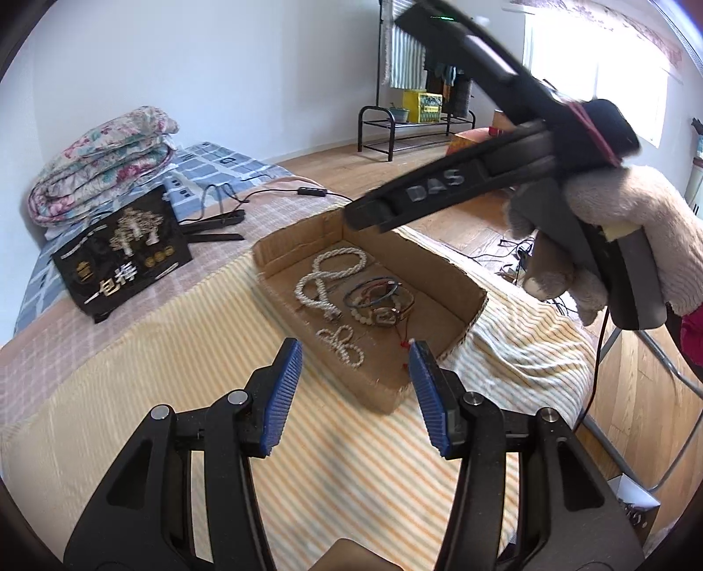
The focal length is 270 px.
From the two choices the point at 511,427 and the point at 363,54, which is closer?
the point at 511,427

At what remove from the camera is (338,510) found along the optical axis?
0.17 metres

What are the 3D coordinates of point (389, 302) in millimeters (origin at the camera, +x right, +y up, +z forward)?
(47, -31, 341)

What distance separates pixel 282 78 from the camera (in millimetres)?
1389

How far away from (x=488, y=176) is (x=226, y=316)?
0.33 meters

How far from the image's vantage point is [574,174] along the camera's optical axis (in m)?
0.07

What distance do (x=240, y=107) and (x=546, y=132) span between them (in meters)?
1.79

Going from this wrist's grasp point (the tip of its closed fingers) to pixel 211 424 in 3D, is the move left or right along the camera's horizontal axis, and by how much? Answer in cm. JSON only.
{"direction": "left", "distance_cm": 3.9}

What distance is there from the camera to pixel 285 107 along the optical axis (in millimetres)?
1547

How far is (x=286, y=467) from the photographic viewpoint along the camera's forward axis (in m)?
0.20

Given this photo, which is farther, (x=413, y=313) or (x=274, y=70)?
(x=274, y=70)

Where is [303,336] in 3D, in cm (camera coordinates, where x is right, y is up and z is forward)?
(-5.6, -6.6, 29.9)

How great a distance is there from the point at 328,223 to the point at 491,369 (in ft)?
1.00

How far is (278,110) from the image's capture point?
59.98 inches

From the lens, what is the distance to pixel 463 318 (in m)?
0.32

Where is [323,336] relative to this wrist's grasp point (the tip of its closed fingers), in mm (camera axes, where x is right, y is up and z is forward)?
(-33, -32, 174)

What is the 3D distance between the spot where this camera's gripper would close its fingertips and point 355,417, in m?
0.15

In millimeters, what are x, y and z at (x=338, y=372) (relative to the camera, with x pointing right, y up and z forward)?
(-14, -95, 262)

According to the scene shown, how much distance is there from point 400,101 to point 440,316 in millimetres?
2166

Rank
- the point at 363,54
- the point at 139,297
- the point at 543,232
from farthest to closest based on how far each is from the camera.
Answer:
1. the point at 363,54
2. the point at 139,297
3. the point at 543,232

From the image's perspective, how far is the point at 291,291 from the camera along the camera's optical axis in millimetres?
353

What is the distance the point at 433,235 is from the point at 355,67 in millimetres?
1635

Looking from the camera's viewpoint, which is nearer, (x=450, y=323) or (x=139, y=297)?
(x=450, y=323)

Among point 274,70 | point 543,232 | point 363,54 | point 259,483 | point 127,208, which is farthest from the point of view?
point 363,54

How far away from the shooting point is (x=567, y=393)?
23.3 cm

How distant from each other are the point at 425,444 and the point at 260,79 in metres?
1.89

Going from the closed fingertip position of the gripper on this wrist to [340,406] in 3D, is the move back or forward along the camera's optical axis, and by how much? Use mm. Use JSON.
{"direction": "forward", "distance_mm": 117}
